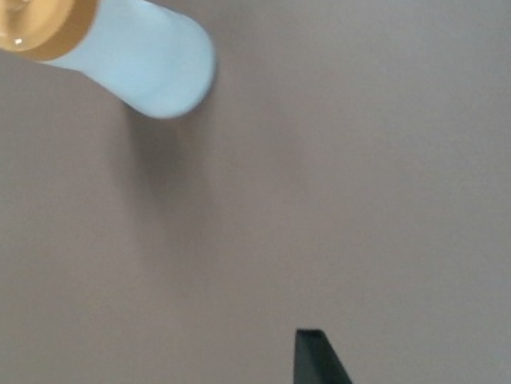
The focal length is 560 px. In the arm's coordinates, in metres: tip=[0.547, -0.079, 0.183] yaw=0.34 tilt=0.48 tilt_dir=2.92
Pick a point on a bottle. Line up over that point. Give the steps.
Bottle: at (45, 7)
Going straight down, the gripper lands at: (279, 272)
Gap right in the image: about -0.054 m
Gap up in the image: about 0.119 m
Image right, in the arm's axes = (cos(yaw), sin(yaw)) = (cos(0.34), sin(0.34)) = (0.943, 0.333)
Image up, in the arm's axes = (-sin(yaw), cos(yaw)) = (-0.333, 0.943)
Move = gap right * image right + gap up * image up = -0.054 * (0.943, 0.333) + 0.119 * (-0.333, 0.943) = (-0.091, 0.094) m
New position = tip + move = (0.547, -0.079) + (-0.091, 0.094) = (0.456, 0.015) m
Length of the move = sqrt((-0.091)^2 + 0.094^2) = 0.131 m
Lined up before the move (within 0.02 m)? 0.131 >= 0.02, so no
